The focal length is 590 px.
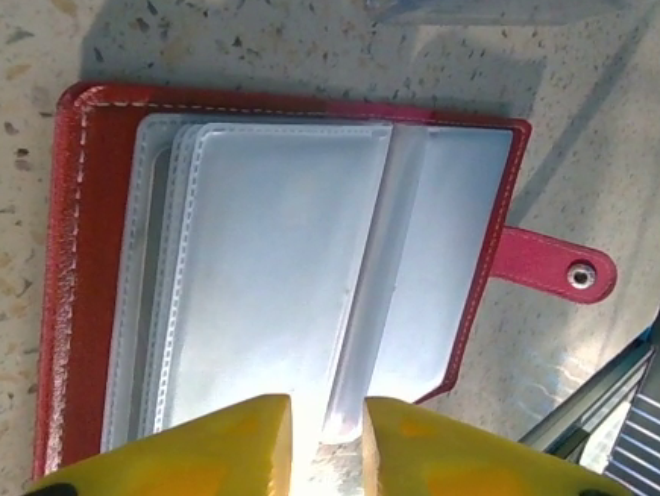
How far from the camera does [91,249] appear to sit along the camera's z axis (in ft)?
0.311

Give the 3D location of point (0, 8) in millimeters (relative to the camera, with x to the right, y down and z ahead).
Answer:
(-45, -33, 77)

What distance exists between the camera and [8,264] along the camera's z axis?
0.092 metres

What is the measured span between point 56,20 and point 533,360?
1.010 feet

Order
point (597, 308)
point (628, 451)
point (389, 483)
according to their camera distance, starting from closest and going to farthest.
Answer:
point (389, 483) → point (597, 308) → point (628, 451)

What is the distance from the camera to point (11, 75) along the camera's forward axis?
0.082 metres

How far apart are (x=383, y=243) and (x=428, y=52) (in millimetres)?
52

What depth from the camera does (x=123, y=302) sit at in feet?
0.335

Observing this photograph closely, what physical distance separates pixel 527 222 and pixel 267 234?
16.3cm

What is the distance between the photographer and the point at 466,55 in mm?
166

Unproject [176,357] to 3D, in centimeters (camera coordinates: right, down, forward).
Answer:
(-2.9, 2.0, 11.2)

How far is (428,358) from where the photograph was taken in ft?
0.661

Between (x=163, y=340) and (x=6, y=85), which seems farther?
(x=163, y=340)

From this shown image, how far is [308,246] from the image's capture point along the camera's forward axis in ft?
0.416

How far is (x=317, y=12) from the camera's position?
0.119 m

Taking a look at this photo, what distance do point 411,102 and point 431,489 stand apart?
0.359 ft

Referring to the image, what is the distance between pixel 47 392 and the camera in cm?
10.0

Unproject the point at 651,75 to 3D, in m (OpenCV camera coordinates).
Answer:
(0.166, -0.089, 0.300)

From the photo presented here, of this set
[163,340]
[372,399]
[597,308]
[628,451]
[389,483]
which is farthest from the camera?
[628,451]

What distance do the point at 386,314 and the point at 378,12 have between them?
0.264ft

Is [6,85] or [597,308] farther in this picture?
[597,308]

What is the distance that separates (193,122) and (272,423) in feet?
0.167

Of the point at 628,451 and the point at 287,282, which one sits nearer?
the point at 287,282
